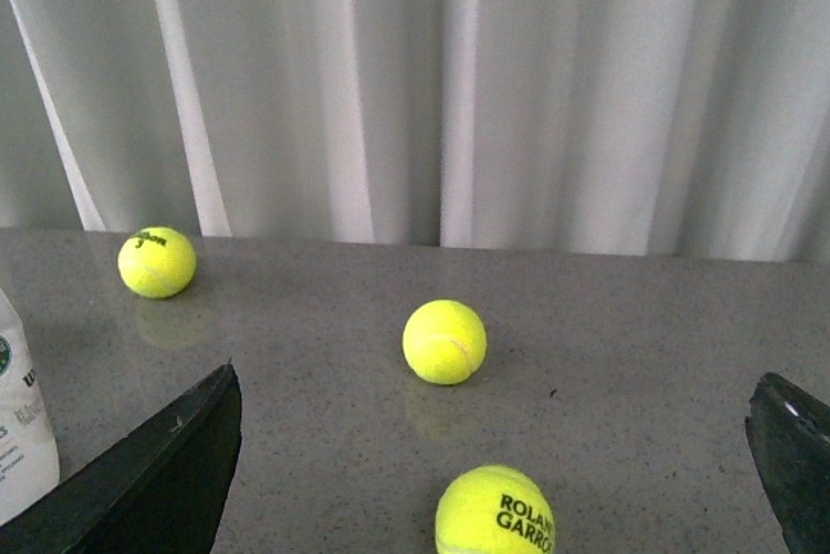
the can at (0, 447) horizontal offset from tool tip ... left: 9.9 in
in-hand camera vertical offset from the gripper's centerline to the can at (0, 447) ... down: 7.7 in
the can at (0, 447) camera distance ... 13.3 in
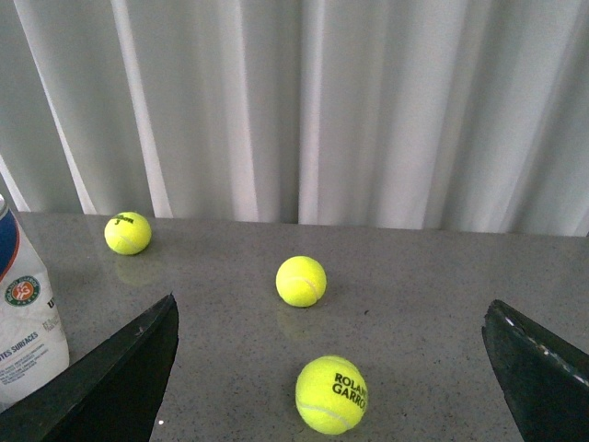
the can at (33, 343) horizontal offset from tool tip ... left: 9.9 in
in-hand camera vertical offset from the gripper's centerline to the can at (33, 343) ... down: 7.6 in
the can at (33, 343) camera distance ... 13.3 in
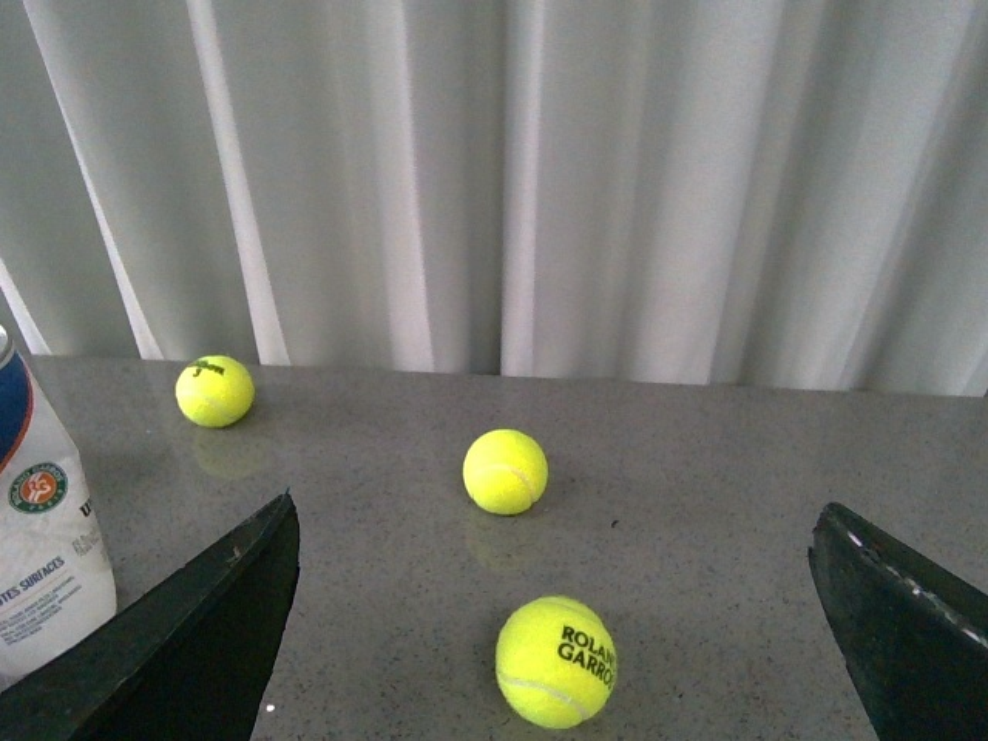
the can at (56, 571) horizontal offset from tool tip ... left: 9.9 in
in-hand camera vertical offset from the gripper's centerline to the can at (56, 571) ... down: 7.6 in
the can at (56, 571) camera distance ... 13.3 in
